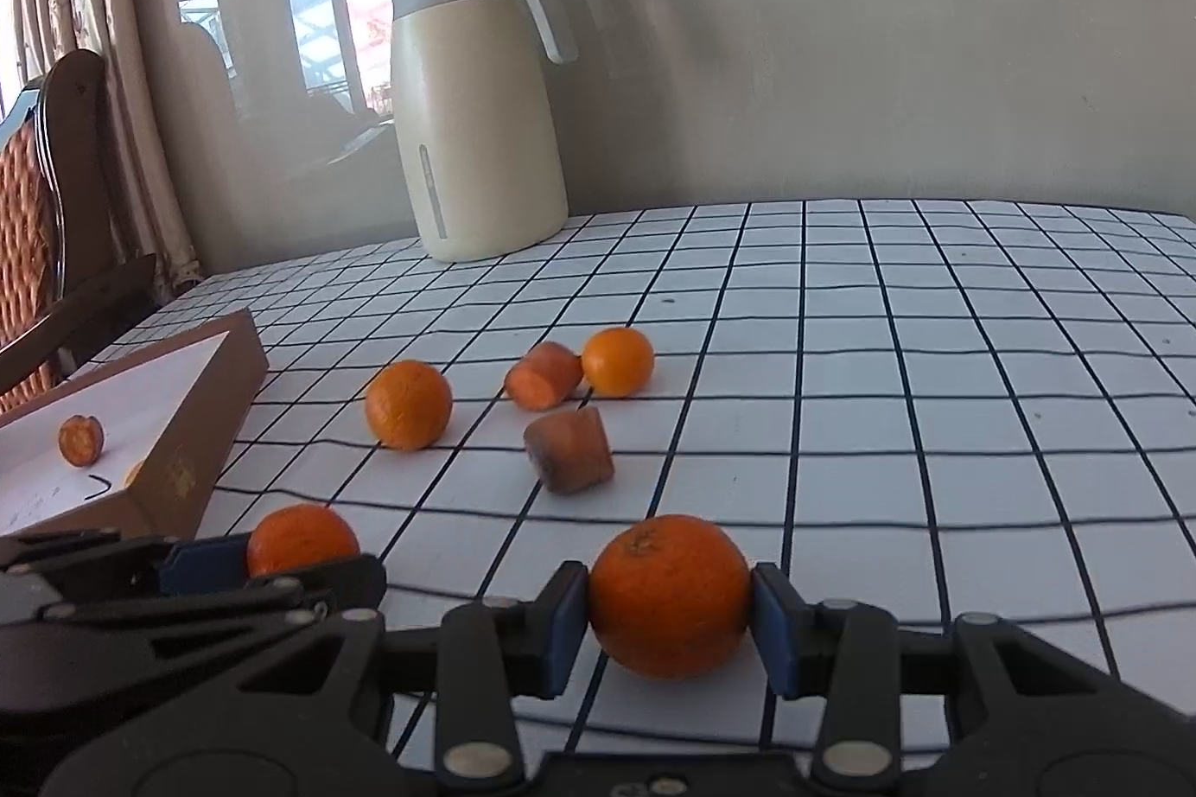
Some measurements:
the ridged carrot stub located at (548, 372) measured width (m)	0.034
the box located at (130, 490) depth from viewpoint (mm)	193
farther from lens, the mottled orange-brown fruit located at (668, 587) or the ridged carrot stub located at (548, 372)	ridged carrot stub
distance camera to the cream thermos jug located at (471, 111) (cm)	44.2
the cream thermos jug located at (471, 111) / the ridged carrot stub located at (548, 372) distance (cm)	29.3
